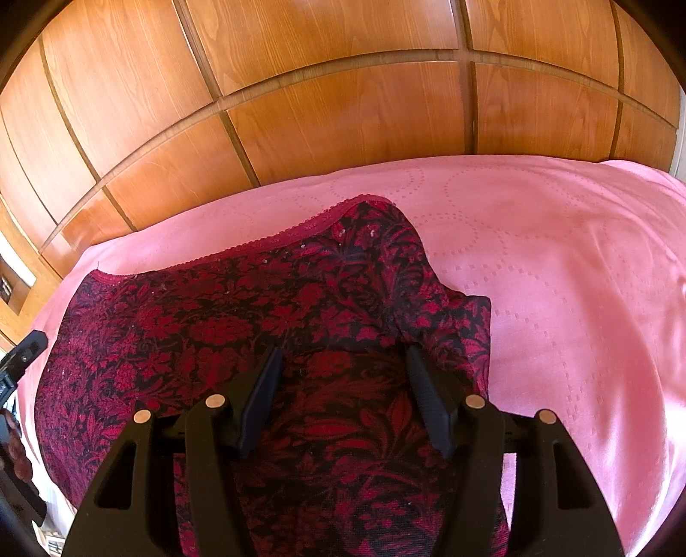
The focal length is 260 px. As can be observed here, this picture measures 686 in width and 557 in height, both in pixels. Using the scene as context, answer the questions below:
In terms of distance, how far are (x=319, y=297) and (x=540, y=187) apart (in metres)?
0.313

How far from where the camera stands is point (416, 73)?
277 millimetres

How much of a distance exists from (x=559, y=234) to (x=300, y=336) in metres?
0.258

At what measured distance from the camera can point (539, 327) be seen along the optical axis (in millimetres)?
150

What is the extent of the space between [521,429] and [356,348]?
8.1cm

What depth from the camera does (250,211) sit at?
0.330m

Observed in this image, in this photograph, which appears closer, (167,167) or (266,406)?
(266,406)

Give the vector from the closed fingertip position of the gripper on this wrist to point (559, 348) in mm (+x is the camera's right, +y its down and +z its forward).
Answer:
(150, 5, 6)

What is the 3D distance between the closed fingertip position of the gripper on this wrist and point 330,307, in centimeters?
2.9

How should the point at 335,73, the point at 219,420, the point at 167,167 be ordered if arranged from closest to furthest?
the point at 219,420, the point at 335,73, the point at 167,167

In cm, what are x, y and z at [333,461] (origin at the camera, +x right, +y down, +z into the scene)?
(-0.3, 6.5, 8.5)

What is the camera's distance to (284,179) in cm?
44.5

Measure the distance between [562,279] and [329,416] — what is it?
0.209 metres

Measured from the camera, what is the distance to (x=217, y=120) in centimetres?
34.6

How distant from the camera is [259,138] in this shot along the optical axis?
0.378 meters

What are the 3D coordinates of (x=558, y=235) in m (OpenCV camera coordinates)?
(0.214, -0.053, 0.194)

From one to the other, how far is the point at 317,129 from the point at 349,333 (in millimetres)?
370

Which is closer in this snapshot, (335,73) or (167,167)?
(335,73)

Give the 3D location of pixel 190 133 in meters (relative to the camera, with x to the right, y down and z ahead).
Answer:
(-0.272, -0.279, 0.359)

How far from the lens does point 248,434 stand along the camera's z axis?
2.74 inches

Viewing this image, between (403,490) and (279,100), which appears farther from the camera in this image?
(279,100)

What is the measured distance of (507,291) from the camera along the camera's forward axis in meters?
0.175

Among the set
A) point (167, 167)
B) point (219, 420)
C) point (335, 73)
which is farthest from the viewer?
point (167, 167)

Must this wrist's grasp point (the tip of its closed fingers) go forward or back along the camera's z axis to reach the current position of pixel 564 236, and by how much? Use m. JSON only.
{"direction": "forward", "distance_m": 0.062}

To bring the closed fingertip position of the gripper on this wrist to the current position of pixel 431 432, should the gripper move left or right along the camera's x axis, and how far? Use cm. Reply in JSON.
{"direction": "right", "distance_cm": 2.9}

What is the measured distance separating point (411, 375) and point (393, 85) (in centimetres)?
38.9

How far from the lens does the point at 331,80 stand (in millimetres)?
298
